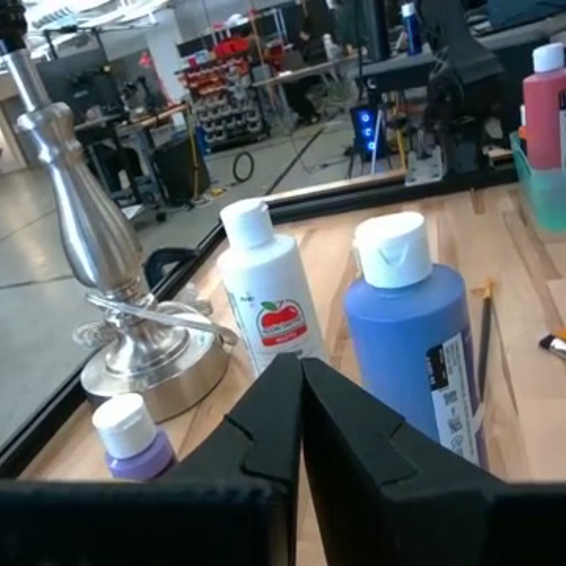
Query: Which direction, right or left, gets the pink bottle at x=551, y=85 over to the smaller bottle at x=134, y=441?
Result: Left
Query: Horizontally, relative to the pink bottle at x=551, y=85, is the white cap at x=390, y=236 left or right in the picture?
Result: Left
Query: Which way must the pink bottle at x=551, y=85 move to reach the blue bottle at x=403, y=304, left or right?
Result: Left
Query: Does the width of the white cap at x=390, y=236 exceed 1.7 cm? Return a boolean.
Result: True
